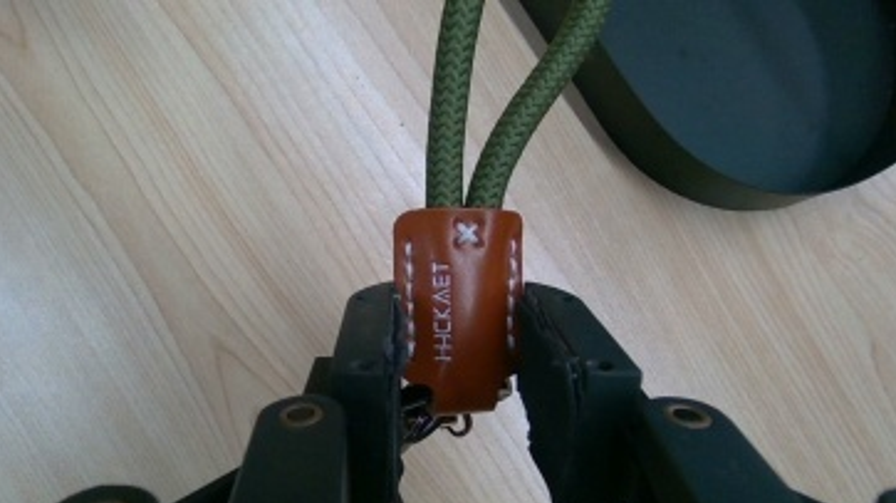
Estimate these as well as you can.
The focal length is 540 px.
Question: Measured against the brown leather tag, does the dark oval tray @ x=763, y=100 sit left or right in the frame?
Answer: right

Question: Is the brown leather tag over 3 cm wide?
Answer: no

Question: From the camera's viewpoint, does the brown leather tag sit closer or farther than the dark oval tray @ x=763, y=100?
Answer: closer

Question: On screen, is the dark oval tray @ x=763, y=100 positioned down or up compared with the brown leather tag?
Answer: up

